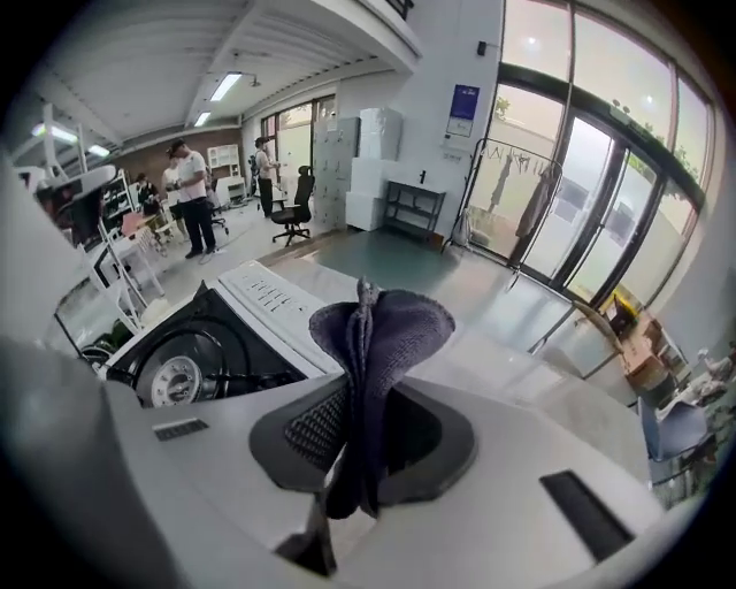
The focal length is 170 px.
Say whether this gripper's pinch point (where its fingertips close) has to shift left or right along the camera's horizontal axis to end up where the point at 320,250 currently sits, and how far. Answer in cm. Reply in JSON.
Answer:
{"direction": "left", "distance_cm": 54.7}

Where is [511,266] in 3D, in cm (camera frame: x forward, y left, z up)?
(203.1, -199.2, 30.6)

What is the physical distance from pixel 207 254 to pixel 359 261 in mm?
2475

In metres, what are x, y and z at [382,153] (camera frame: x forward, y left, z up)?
(1.826, -0.167, 1.655)

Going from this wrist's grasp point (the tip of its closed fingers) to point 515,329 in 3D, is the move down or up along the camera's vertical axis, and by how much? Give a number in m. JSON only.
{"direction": "down", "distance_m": 0.322}

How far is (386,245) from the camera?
211.8cm

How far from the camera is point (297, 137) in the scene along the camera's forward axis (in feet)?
9.92

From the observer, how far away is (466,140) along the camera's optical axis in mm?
1471

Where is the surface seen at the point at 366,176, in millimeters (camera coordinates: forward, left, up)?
(2005, 32, 1427)

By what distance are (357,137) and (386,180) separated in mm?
726

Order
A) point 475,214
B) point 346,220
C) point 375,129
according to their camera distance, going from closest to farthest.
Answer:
point 375,129
point 475,214
point 346,220

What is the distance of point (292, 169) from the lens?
3133mm

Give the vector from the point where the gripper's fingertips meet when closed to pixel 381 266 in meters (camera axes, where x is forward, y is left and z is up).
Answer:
(1.652, -0.134, 0.276)

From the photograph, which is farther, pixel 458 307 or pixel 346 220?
pixel 346 220

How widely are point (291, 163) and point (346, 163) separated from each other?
1890 millimetres

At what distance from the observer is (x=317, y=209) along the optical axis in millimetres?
2889

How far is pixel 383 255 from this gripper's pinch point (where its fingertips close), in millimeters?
1875

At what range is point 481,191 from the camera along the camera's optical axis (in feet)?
5.91

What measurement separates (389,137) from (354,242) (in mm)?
1404

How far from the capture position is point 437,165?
1.81m

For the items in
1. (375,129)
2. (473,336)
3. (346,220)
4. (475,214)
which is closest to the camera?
(473,336)

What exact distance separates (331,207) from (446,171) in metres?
1.79

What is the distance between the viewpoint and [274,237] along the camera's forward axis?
250.2 centimetres

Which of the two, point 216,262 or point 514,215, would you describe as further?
point 216,262

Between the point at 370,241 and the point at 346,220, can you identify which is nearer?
the point at 370,241

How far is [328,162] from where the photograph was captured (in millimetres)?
2262

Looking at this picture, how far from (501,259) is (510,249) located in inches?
7.52
